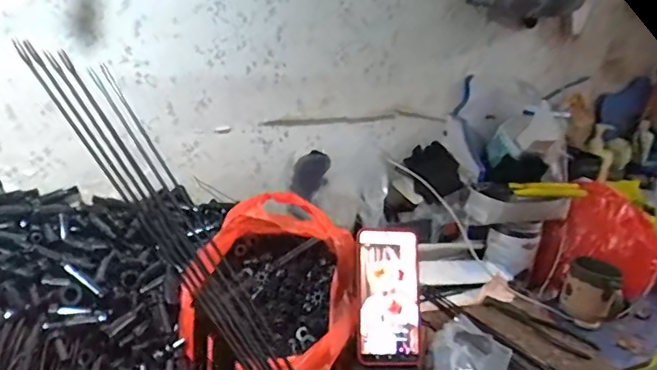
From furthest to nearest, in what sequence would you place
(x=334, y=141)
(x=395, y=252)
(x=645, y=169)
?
(x=645, y=169)
(x=334, y=141)
(x=395, y=252)

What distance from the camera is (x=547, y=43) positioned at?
106.1cm

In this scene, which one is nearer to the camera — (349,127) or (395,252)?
(395,252)

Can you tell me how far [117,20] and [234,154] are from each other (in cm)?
28.4

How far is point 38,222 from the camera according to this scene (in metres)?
0.757

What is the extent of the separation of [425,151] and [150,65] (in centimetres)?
54.2

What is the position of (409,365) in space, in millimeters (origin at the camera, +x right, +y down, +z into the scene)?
(96, 215, 613)

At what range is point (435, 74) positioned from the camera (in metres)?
1.006

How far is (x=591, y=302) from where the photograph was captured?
0.886 metres

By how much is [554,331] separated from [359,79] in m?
0.536

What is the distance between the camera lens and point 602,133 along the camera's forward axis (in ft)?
3.800

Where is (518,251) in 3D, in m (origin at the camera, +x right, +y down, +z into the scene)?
(0.351, 0.122, 0.953)

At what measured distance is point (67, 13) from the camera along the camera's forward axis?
722 millimetres

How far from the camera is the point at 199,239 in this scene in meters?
0.791

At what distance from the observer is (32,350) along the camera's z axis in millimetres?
535

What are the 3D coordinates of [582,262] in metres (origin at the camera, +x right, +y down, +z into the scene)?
(0.454, 0.139, 0.923)

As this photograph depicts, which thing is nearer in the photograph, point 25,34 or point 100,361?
point 100,361

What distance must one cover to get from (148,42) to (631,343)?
93.8 cm

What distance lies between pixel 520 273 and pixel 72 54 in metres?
0.842

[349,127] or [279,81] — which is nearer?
[279,81]

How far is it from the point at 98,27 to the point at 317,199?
411mm

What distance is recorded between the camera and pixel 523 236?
948 mm

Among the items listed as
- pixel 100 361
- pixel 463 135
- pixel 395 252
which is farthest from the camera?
pixel 463 135
